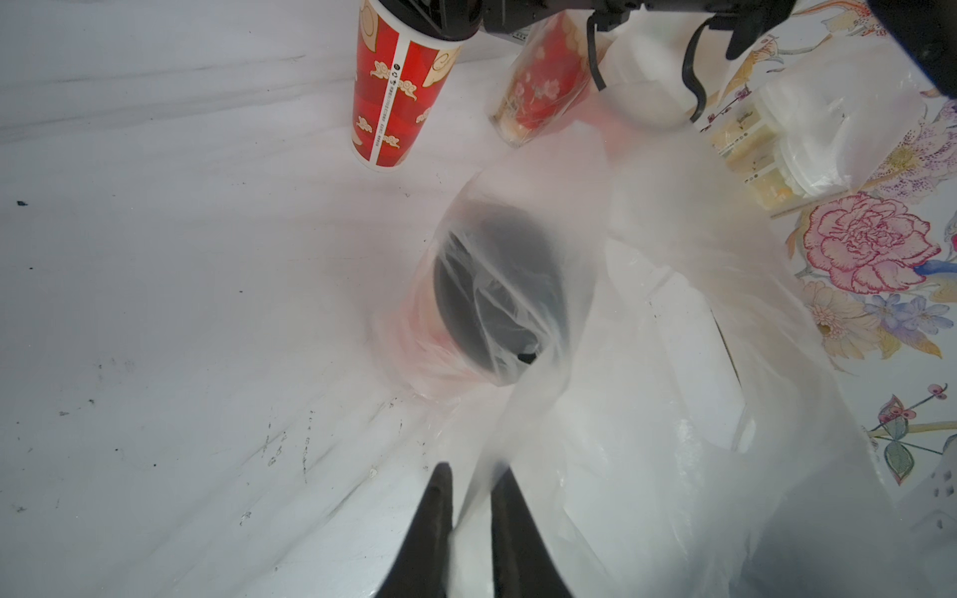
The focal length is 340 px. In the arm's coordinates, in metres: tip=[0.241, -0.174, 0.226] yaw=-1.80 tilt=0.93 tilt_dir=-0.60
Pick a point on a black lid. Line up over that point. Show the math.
Black lid: at (446, 19)
Spot straight below the gripper: (358, 450)
Error right in the image: about -0.004 m
Error up in the image: about 0.227 m
Image right, in the arm's axes = (cos(yaw), sin(yaw)) = (cos(-1.80), sin(-1.80)) = (-0.227, -0.974)
Image up, in the arm's axes = (-sin(yaw), cos(yaw)) = (0.974, -0.227)
Move = error right * image right + error up * image up = -0.004 * (-0.227, -0.974) + 0.227 * (0.974, -0.227) = (0.222, -0.048) m
Goal = tip + move = (0.241, -0.174) + (0.222, -0.048) = (0.463, -0.222) m
Length of the move = sqrt(0.222^2 + (-0.048)^2) = 0.227 m
Lined up already (within 0.02 m)? 0.227 >= 0.02, so no
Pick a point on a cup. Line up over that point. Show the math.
Cup: at (403, 61)
Spot straight below the gripper: (358, 450)
Error right in the image: about -0.020 m, after correcting for the viewing angle (in raw pixels, the point is right of the landing spot)
Error up in the image: about 0.232 m
Image right, in the arm's axes = (cos(yaw), sin(yaw)) = (cos(-1.80), sin(-1.80)) = (-0.227, -0.974)
Image up, in the arm's axes = (-sin(yaw), cos(yaw)) = (0.974, -0.227)
Move = error right * image right + error up * image up = -0.020 * (-0.227, -0.974) + 0.232 * (0.974, -0.227) = (0.231, -0.033) m
Goal = tip + move = (0.241, -0.174) + (0.231, -0.033) = (0.472, -0.207) m
Length of the move = sqrt(0.231^2 + (-0.033)^2) = 0.233 m
Lined up already (within 0.02 m)? 0.233 >= 0.02, so no
